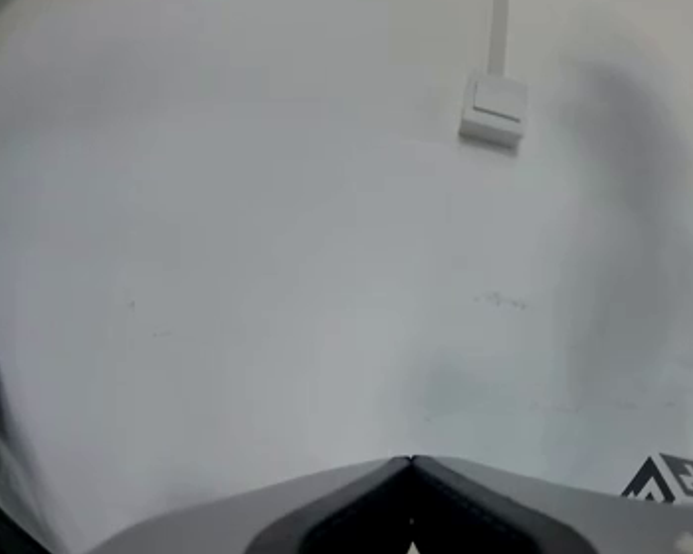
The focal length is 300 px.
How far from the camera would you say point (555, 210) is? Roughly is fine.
~36 centimetres
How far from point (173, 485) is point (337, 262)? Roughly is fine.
~50 centimetres
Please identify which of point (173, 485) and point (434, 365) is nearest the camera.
point (434, 365)
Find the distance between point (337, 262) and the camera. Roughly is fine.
~41 centimetres
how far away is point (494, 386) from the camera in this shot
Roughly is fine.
~37 centimetres
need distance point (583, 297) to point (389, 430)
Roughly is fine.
~35 centimetres
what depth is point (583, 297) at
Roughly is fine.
~35 centimetres
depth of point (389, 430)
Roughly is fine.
~39 centimetres
